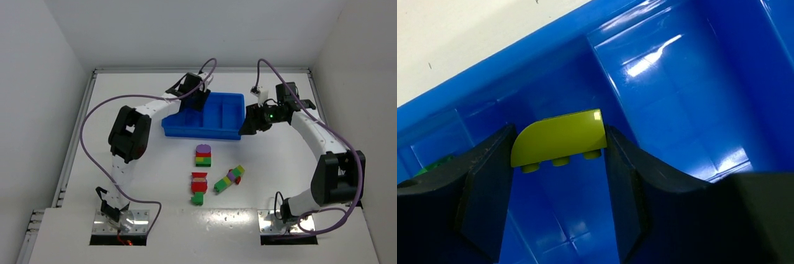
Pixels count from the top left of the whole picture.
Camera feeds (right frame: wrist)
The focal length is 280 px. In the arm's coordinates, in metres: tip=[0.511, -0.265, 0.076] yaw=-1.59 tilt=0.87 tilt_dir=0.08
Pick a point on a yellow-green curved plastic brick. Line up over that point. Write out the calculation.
Yellow-green curved plastic brick: at (555, 132)
Going straight down, the gripper lands at: (559, 129)
Error right in the image ≈ 0.000 m
Error up in the image ≈ 0.001 m
Image right, in the arm's axes = (cos(yaw), sin(yaw)) = (cos(-1.59), sin(-1.59)) = (-0.019, -1.000)
Image up, in the arm's axes = (-sin(yaw), cos(yaw)) = (1.000, -0.019)
Move = error right × image right + error up × image up = 0.000 × (-0.019, -1.000) + 0.001 × (1.000, -0.019) = (0.001, 0.000) m
New position = tip + move = (0.511, -0.265) + (0.001, 0.000) = (0.512, -0.265) m
Distance to move = √(0.001² + 0.000²) = 0.001 m
Lined up before moving (within 0.02 m)? 0.001 < 0.02, so yes
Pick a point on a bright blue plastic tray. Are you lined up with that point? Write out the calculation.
Bright blue plastic tray: at (660, 67)
Going straight down, the gripper lands at: (559, 129)
Error right in the image ≈ 0.063 m
Error up in the image ≈ 0.038 m
Image right, in the arm's axes = (cos(yaw), sin(yaw)) = (cos(-1.59), sin(-1.59)) = (-0.019, -1.000)
Image up, in the arm's axes = (-sin(yaw), cos(yaw)) = (1.000, -0.019)
Move = error right × image right + error up × image up = 0.063 × (-0.019, -1.000) + 0.038 × (1.000, -0.019) = (0.037, -0.064) m
New position = tip + move = (0.511, -0.265) + (0.037, -0.064) = (0.548, -0.329) m
Distance to move = √(0.037² + (-0.064)²) = 0.074 m
Lined up (within 0.02 m)? 0.074 ≥ 0.02, so no
